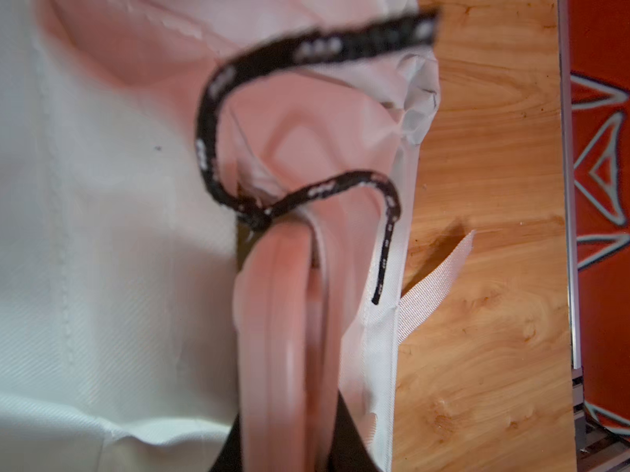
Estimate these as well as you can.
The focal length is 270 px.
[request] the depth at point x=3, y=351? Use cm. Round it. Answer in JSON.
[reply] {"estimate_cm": 7}
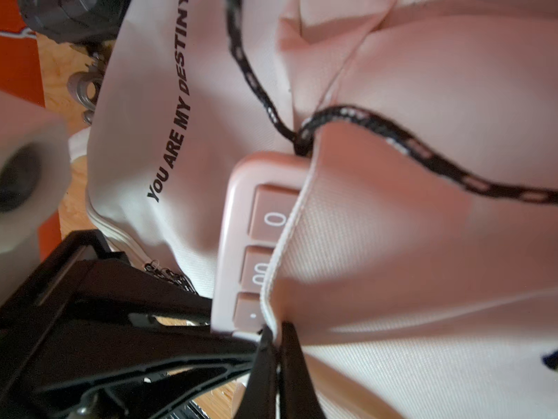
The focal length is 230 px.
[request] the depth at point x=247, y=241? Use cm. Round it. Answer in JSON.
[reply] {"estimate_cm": 9}
